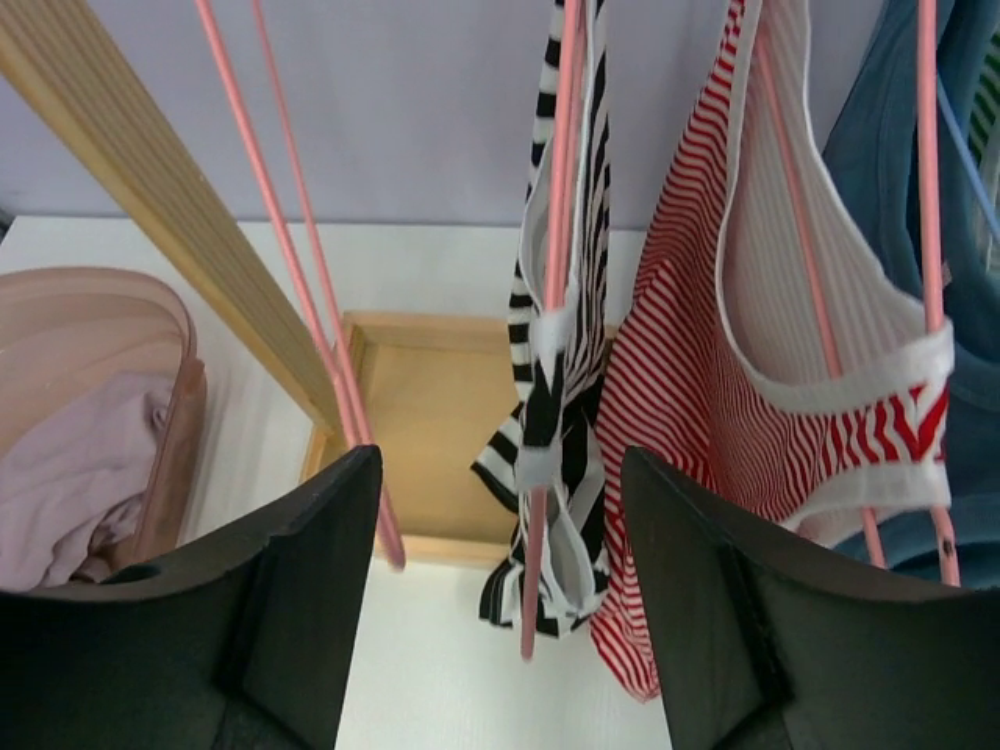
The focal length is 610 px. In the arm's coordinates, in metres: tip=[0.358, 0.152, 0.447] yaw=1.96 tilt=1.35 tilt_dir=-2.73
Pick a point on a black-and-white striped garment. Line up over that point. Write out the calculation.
Black-and-white striped garment: at (547, 438)
Going straight down, the gripper lands at: (515, 516)
Error right in the image ≈ 0.012 m
Error up in the image ≈ 0.020 m
Image right, in the arm's axes = (cos(yaw), sin(yaw)) = (cos(1.96), sin(1.96)) = (-0.379, 0.925)
Image up, in the arm's axes = (-sin(yaw), cos(yaw)) = (-0.925, -0.379)
Move = error right * image right + error up * image up = 0.012 * (-0.379, 0.925) + 0.020 * (-0.925, -0.379) = (-0.023, 0.004) m
Goal = tip + move = (0.358, 0.152) + (-0.023, 0.004) = (0.335, 0.156) m
Distance to move = sqrt((-0.023)^2 + 0.004^2) = 0.023 m
Lined up already (within 0.02 m)? 0.023 >= 0.02, so no
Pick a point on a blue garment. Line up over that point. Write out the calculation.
Blue garment: at (869, 155)
Going straight down, the gripper lands at: (515, 516)
Error right in the image ≈ 0.190 m
Error up in the image ≈ 0.208 m
Image right, in the arm's axes = (cos(yaw), sin(yaw)) = (cos(1.96), sin(1.96)) = (-0.379, 0.925)
Image up, in the arm's axes = (-sin(yaw), cos(yaw)) = (-0.925, -0.379)
Move = error right * image right + error up * image up = 0.190 * (-0.379, 0.925) + 0.208 * (-0.925, -0.379) = (-0.264, 0.097) m
Goal = tip + move = (0.358, 0.152) + (-0.264, 0.097) = (0.094, 0.249) m
Distance to move = sqrt((-0.264)^2 + 0.097^2) = 0.281 m
Lined up already (within 0.02 m)? 0.281 >= 0.02, so no
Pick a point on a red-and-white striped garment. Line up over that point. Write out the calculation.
Red-and-white striped garment: at (721, 383)
Going straight down, the gripper lands at: (515, 516)
Error right in the image ≈ 0.121 m
Error up in the image ≈ 0.129 m
Image right, in the arm's axes = (cos(yaw), sin(yaw)) = (cos(1.96), sin(1.96)) = (-0.379, 0.925)
Image up, in the arm's axes = (-sin(yaw), cos(yaw)) = (-0.925, -0.379)
Move = error right * image right + error up * image up = 0.121 * (-0.379, 0.925) + 0.129 * (-0.925, -0.379) = (-0.165, 0.063) m
Goal = tip + move = (0.358, 0.152) + (-0.165, 0.063) = (0.193, 0.215) m
Distance to move = sqrt((-0.165)^2 + 0.063^2) = 0.177 m
Lined up already (within 0.02 m)? 0.177 >= 0.02, so no
